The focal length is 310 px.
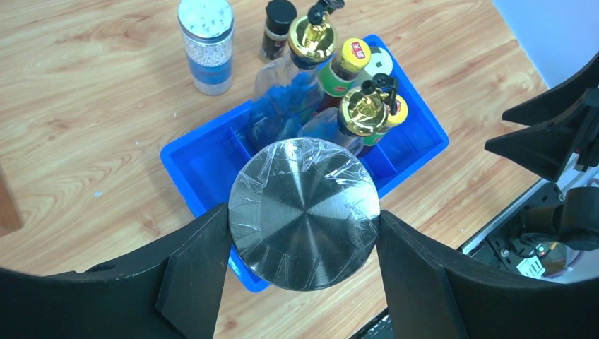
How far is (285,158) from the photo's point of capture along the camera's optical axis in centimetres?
13.7

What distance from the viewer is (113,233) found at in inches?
15.50

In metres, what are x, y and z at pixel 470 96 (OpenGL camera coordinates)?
(0.316, 0.146, -0.578)

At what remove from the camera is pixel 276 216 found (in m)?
0.13

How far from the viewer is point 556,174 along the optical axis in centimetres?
31.6

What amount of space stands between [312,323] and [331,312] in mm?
32

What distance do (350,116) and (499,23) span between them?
0.63m

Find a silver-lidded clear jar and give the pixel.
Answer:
(304, 213)

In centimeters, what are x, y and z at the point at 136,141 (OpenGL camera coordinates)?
(-23.4, 4.3, -42.1)

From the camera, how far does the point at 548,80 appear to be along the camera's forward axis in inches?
27.15

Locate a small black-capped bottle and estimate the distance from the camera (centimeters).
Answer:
(277, 28), 40.2 centimeters

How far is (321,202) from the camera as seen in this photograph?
134 millimetres

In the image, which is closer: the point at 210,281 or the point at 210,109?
the point at 210,281

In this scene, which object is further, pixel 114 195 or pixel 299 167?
pixel 114 195

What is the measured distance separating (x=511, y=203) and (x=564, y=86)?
29.0cm

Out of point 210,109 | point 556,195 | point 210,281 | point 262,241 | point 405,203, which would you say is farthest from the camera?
point 556,195

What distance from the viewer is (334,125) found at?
0.24 meters

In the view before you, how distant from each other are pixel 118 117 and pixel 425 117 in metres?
0.44

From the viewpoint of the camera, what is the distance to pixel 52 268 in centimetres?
37.1
